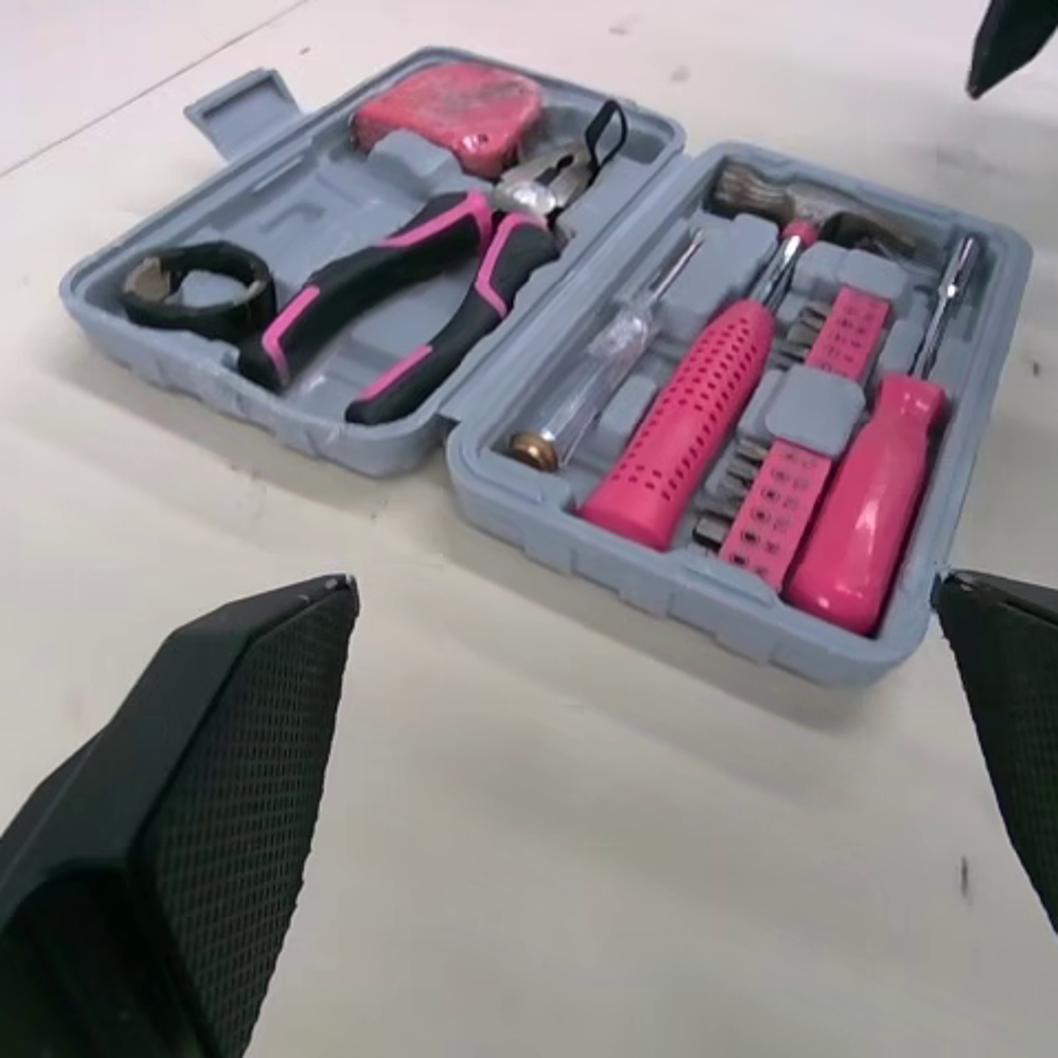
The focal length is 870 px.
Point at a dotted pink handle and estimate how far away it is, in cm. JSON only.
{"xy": [640, 501], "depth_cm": 20.7}
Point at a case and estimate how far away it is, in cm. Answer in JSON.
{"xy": [298, 197], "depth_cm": 28.9}
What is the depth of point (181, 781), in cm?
6.1
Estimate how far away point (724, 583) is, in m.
0.19
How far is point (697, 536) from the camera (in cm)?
21.1
